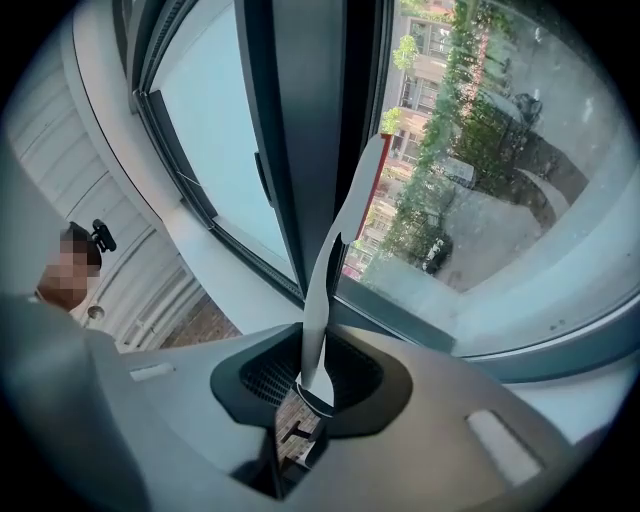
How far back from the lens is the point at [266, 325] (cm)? 60.3
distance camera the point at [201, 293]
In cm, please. 165.7
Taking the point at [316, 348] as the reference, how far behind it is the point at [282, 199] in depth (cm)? 10.8
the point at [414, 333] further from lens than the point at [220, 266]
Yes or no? No.
